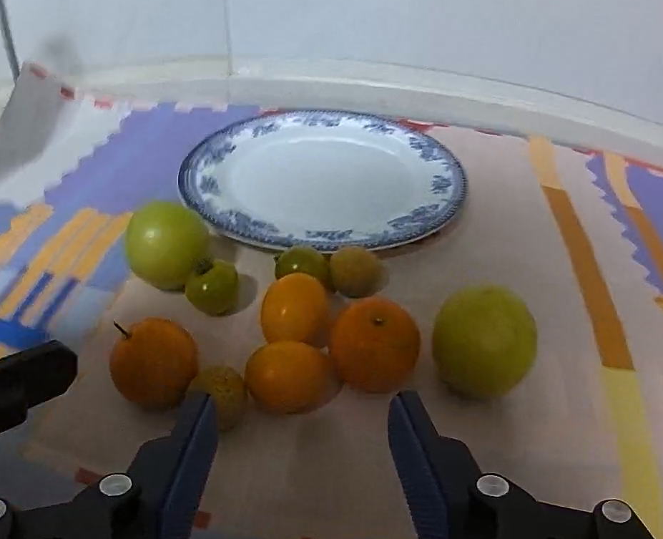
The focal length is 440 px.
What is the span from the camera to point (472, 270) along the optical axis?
0.261 metres

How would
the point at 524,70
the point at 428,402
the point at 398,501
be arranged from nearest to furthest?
the point at 398,501, the point at 428,402, the point at 524,70

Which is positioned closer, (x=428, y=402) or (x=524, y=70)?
(x=428, y=402)

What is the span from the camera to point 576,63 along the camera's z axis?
1.169 feet

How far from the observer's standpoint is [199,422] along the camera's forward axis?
9.6 centimetres

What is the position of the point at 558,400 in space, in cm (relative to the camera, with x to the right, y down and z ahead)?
(11.2, 6.3, 18.9)

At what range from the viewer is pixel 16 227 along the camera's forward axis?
288 millimetres

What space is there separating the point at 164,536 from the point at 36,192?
0.376 m

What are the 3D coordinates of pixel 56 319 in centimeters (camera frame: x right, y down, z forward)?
(-15.8, 2.8, 21.7)

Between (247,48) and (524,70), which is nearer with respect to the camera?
(524,70)

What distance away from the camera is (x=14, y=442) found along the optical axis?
15.6 centimetres

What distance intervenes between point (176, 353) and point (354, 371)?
0.075 m

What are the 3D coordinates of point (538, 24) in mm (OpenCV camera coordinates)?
(202, -235, 343)

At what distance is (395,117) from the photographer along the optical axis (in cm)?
42.0

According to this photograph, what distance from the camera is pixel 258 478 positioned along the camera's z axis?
0.522 ft

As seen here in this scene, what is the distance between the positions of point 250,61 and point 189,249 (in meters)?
0.290

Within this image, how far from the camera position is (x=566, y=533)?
2.50 inches

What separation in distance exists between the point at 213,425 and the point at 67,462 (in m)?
0.106

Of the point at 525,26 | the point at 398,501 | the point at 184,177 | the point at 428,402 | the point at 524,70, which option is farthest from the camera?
the point at 524,70

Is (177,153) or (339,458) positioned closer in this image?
(339,458)

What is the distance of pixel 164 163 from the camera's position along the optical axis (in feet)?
1.173

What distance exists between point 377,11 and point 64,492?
0.438 m

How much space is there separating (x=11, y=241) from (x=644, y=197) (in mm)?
565
